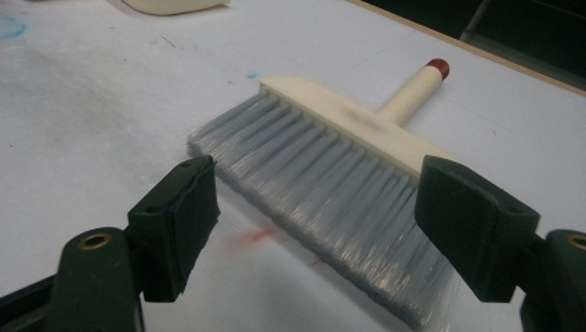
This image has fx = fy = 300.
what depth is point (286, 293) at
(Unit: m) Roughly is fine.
0.13 meters
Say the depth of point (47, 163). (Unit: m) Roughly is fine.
0.16 meters
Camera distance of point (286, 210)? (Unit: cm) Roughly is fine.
14 centimeters
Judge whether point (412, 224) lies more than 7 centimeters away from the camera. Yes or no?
yes
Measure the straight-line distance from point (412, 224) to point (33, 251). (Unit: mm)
170 millimeters
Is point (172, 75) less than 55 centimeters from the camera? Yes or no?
yes
